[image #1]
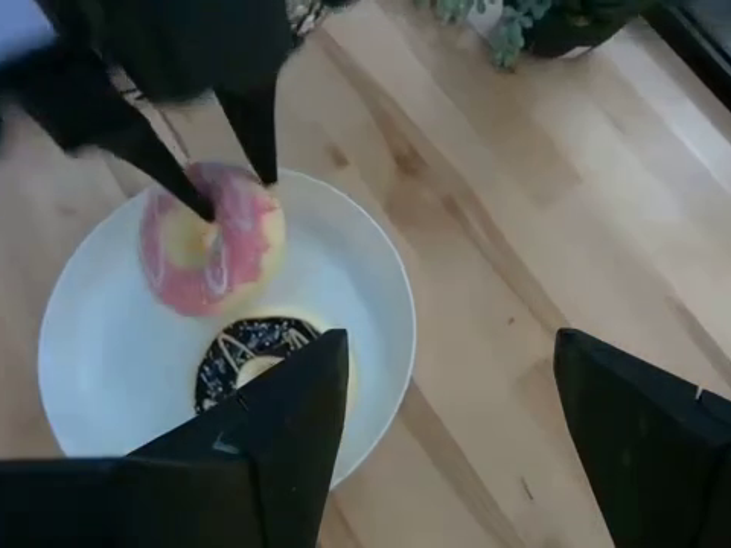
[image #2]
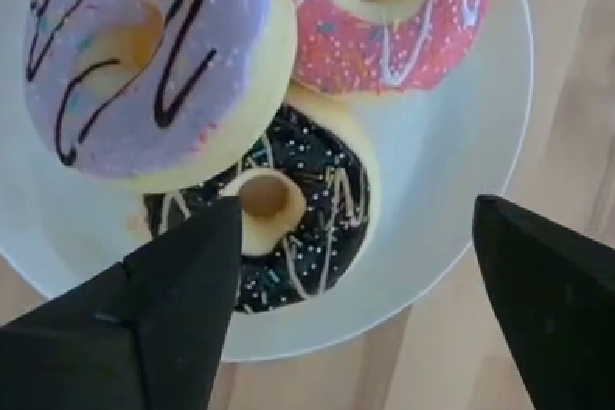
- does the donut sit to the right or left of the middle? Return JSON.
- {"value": "left"}
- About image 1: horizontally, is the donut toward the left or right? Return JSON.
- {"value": "left"}
